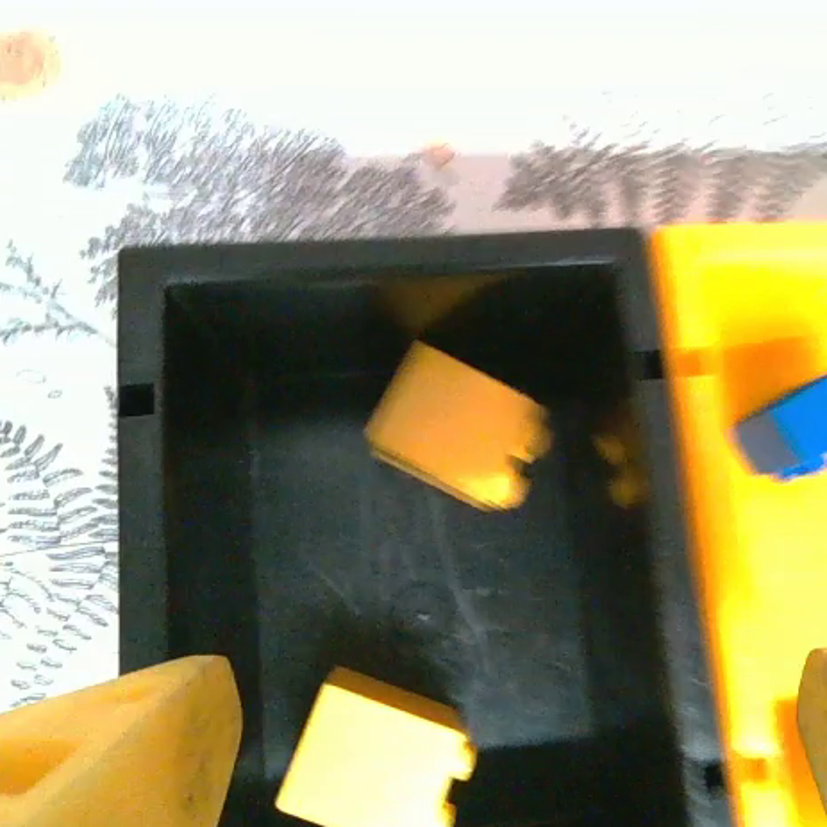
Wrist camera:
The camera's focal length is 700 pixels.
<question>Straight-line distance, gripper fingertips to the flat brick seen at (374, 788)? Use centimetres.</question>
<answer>10.5 cm.</answer>
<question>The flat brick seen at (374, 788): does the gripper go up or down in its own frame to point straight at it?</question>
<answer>Down.</answer>
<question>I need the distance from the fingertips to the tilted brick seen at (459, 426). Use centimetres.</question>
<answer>10.8 cm.</answer>
